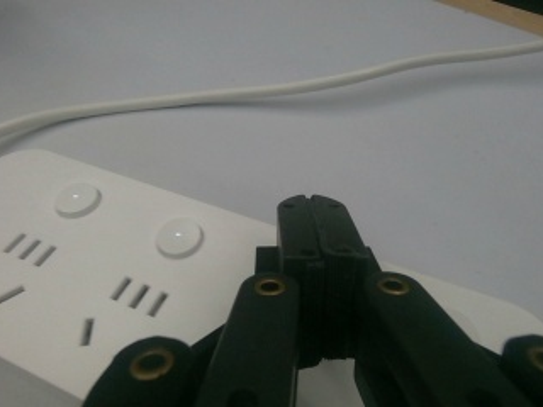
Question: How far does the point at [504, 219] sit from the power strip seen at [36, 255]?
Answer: 19.0 cm

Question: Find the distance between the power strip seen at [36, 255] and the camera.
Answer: 11.7 cm

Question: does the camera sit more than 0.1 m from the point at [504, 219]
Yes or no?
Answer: yes

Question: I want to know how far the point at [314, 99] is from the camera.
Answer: 23.0 cm

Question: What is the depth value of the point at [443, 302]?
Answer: 10.7 cm

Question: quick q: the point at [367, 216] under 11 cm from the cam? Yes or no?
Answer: no

